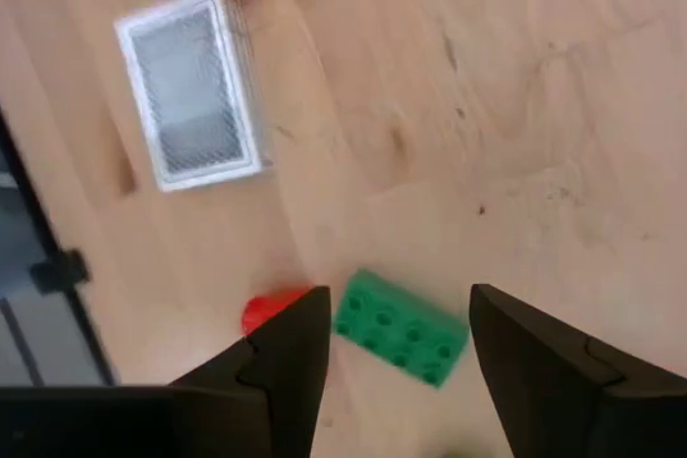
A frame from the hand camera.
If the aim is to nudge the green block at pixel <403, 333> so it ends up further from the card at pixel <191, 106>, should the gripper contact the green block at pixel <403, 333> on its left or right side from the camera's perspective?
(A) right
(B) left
B
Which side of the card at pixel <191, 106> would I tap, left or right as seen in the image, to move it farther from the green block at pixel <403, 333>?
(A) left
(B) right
B
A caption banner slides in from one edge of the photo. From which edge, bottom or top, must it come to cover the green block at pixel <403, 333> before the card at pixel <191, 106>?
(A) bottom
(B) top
A
